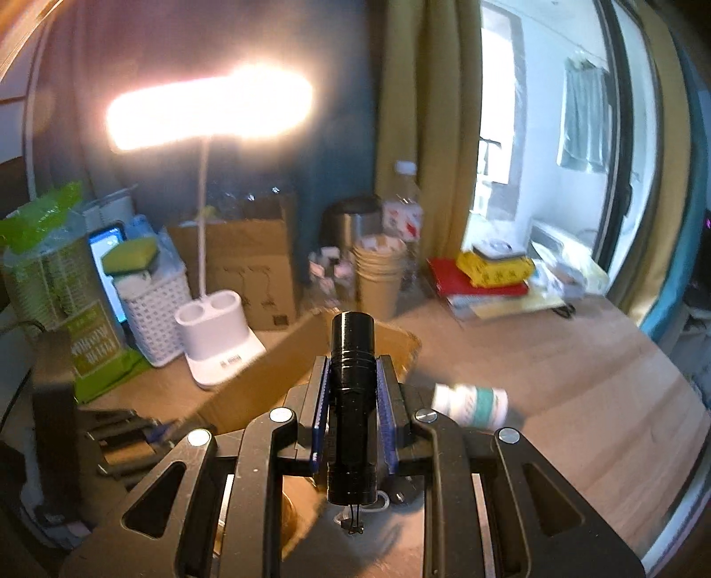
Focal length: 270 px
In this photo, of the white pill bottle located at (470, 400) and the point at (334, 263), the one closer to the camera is the white pill bottle located at (470, 400).
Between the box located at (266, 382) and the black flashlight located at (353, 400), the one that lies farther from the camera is the box.
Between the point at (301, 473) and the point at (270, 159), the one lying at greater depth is the point at (270, 159).
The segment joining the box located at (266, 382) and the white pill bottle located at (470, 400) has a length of 7.9 in.
